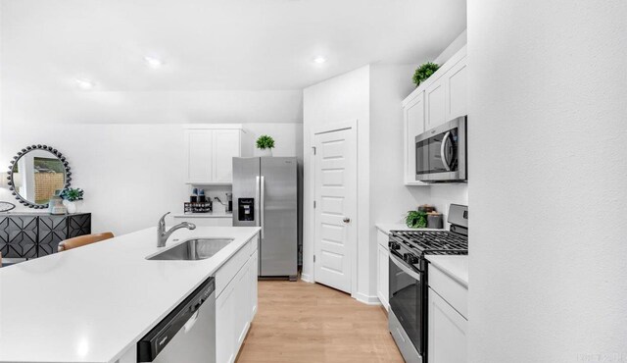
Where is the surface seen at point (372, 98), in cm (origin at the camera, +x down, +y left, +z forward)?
(-96, -68, 333)

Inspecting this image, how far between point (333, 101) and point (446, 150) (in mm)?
2071

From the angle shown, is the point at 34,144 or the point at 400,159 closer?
the point at 400,159

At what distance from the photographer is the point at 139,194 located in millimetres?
5082

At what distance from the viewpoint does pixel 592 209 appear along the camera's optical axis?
584mm

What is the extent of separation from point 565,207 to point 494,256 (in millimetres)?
342

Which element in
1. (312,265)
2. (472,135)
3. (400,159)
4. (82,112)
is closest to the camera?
(472,135)

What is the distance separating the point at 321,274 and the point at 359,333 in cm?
126

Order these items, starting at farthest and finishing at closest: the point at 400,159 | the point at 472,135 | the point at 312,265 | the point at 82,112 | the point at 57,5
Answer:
1. the point at 82,112
2. the point at 312,265
3. the point at 400,159
4. the point at 57,5
5. the point at 472,135

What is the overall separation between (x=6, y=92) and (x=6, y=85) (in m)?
0.36

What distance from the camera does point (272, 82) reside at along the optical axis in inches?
159

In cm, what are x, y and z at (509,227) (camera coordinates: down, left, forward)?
(13, -58, 85)

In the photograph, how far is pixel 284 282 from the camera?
404cm

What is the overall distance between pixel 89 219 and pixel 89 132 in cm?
152

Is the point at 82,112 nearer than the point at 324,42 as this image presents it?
No

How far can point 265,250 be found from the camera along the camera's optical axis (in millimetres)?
4121

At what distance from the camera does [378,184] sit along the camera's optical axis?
3.31 meters

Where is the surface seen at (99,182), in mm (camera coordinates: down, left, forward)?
(26, 3773, 5086)

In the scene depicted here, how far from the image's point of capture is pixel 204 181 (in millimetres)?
4703

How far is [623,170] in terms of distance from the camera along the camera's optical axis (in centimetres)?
53

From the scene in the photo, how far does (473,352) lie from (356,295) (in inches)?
96.4

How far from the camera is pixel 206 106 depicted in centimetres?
474
